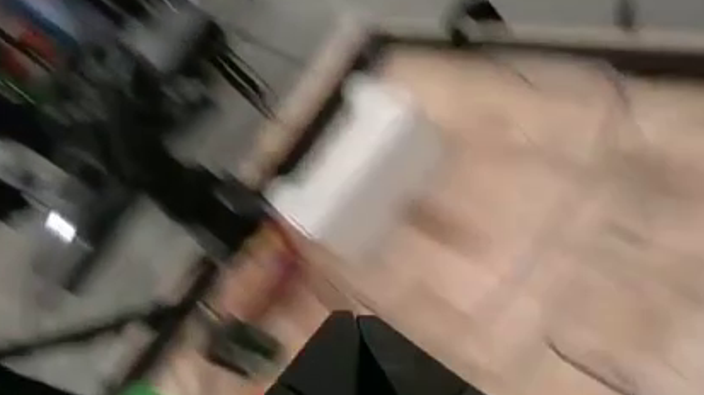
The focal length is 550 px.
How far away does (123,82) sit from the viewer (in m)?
0.545

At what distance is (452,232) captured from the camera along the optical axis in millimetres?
580

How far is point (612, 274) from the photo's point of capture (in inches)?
17.64

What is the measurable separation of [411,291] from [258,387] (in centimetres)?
22.8

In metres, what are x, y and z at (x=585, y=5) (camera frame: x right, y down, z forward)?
(0.750, -0.614, 1.908)

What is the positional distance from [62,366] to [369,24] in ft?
2.363

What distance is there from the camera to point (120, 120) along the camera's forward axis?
1.871ft

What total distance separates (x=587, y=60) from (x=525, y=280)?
247 millimetres

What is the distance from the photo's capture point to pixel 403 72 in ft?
2.639

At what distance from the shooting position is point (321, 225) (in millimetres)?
601

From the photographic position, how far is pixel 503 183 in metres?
0.574

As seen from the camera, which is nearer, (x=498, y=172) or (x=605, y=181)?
(x=605, y=181)

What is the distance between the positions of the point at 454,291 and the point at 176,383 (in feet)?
1.463

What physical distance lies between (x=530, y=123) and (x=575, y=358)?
259 mm

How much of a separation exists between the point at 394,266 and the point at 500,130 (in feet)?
0.607

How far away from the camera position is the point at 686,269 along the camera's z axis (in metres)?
0.416

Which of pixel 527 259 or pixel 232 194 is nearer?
pixel 527 259

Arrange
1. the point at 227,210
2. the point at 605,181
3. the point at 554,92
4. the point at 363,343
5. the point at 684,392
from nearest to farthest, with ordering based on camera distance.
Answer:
1. the point at 363,343
2. the point at 684,392
3. the point at 605,181
4. the point at 554,92
5. the point at 227,210

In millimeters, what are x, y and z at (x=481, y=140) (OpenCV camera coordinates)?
(140, -61, 626)

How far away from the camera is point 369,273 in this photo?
0.626 metres

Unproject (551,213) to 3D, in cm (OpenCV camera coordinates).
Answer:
(17.9, 1.6, 51.5)

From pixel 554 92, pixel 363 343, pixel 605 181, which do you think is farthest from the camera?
pixel 554 92
